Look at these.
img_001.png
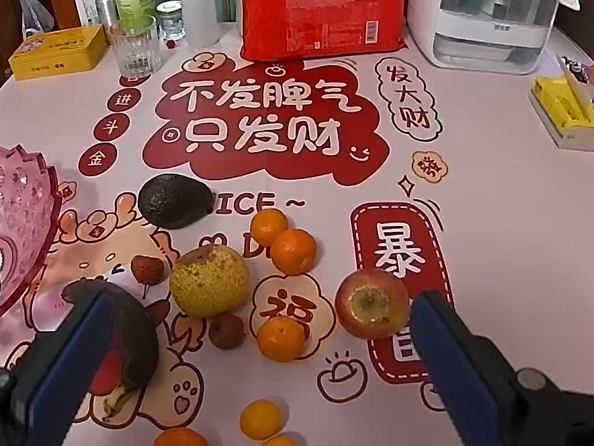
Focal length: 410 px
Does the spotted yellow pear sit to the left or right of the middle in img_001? Left
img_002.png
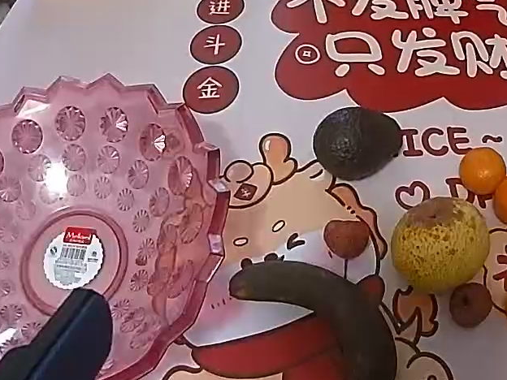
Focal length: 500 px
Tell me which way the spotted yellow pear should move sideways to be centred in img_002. Left
